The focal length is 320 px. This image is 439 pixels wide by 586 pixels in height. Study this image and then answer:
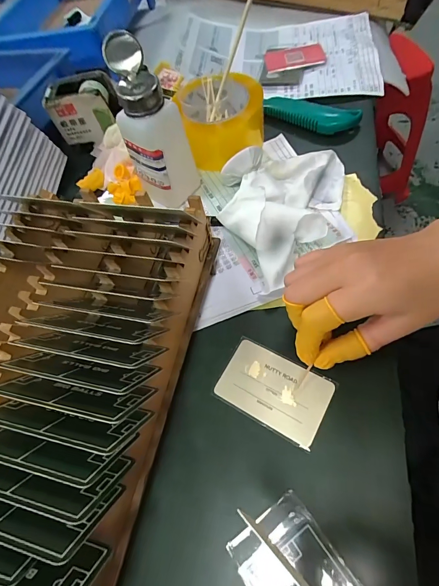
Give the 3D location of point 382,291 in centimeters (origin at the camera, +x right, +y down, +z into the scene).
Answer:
(10.2, -0.1, 20.1)

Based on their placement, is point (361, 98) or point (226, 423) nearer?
point (226, 423)

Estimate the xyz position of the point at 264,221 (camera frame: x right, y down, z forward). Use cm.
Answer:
(4.5, -7.1, 32.1)

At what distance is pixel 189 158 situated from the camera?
13.82 inches

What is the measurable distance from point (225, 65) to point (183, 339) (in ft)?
1.408

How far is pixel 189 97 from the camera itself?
0.384m

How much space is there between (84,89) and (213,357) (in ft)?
1.185

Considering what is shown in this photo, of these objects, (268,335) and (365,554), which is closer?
(365,554)

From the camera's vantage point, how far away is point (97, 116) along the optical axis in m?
0.410

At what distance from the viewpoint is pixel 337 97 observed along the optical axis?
1.385 feet

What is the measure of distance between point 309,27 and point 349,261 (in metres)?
0.474

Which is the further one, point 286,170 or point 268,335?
point 286,170

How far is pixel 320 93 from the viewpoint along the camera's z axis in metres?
0.431

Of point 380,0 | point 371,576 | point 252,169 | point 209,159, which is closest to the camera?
point 371,576

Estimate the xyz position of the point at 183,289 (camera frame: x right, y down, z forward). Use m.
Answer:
(-0.034, -0.003, 0.309)

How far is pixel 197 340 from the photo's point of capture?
293 mm

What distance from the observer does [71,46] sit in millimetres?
466

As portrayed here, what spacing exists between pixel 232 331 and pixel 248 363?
0.033m

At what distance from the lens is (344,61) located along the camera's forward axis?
45.7 centimetres

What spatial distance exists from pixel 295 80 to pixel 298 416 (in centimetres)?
44.1

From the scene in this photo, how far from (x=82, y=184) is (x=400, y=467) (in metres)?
0.433

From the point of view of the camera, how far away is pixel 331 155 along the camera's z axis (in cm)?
37.0

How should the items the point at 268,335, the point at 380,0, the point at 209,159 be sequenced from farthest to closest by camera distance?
the point at 380,0, the point at 209,159, the point at 268,335
